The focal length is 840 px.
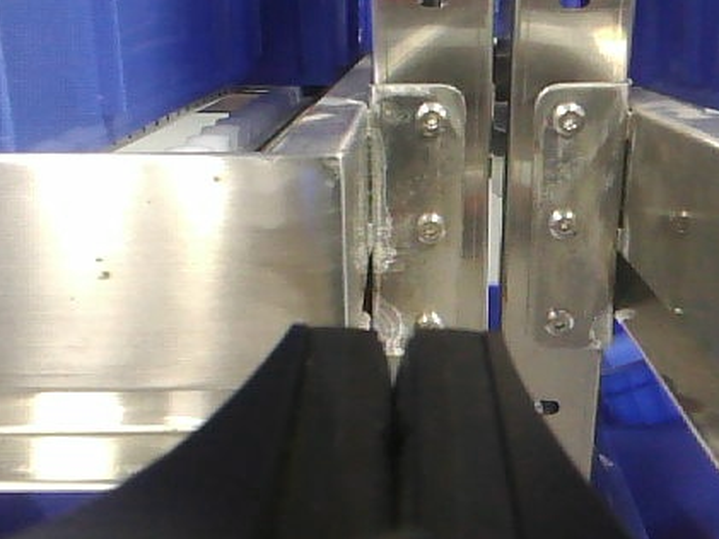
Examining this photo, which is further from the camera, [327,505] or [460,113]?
[460,113]

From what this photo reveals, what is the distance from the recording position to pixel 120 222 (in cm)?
23.4

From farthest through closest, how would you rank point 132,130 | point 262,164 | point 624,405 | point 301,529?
point 624,405
point 132,130
point 262,164
point 301,529

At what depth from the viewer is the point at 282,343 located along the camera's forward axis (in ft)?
0.360

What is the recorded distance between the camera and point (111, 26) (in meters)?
0.361

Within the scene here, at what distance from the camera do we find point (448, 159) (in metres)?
0.355

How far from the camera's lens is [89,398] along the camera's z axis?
9.90 inches

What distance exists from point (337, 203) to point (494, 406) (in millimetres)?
147

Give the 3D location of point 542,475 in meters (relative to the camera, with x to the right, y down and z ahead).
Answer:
(0.018, 0.020, 0.083)

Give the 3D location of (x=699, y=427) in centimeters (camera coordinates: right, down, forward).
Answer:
(11.0, 5.1, 27.7)

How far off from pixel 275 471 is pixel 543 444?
0.094ft

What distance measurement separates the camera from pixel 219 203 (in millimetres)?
232

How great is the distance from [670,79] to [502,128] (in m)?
0.260

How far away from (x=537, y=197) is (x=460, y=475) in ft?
0.953

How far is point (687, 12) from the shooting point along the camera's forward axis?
52.8 centimetres

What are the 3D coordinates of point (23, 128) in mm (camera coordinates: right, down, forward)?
(-114, -48, 287)

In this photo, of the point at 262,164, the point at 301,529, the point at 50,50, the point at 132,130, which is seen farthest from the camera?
the point at 132,130

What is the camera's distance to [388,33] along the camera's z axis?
0.340m

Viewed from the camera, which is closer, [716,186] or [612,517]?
[612,517]

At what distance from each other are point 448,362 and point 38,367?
0.178 meters

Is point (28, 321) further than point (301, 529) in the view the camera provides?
Yes

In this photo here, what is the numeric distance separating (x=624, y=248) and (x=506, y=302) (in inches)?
2.32

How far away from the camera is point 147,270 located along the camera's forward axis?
0.778ft
